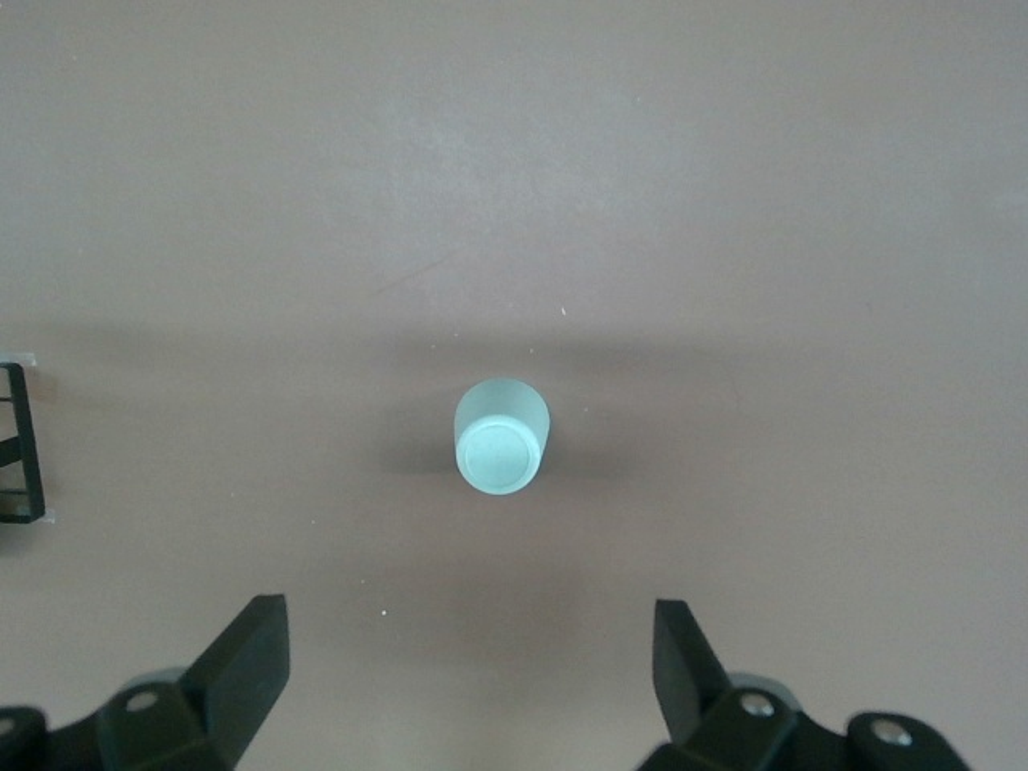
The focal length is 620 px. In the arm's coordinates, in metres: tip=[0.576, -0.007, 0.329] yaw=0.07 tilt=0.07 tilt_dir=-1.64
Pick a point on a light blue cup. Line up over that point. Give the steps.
Light blue cup: at (501, 421)
Spot straight below the gripper: (502, 397)
Gap right in the picture ≈ -0.001 m
Gap up in the picture ≈ -0.009 m
Picture right, in the arm's axes = (cos(yaw), sin(yaw)) = (cos(0.07), sin(0.07)) = (0.998, 0.070)
Picture up, in the arm's axes = (-sin(yaw), cos(yaw)) = (-0.070, 0.998)
Move = gap right · picture right + gap up · picture up = -0.001 · (0.998, 0.070) + (-0.009) · (-0.070, 0.998) = (0.000, -0.009) m
Goal = tip + move = (0.576, -0.007) + (0.000, -0.009) = (0.576, -0.016) m
Length of the move = √(0.000² + (-0.009)²) = 0.009 m
Lined up before moving (within 0.02 m)? 0.009 < 0.02, so yes
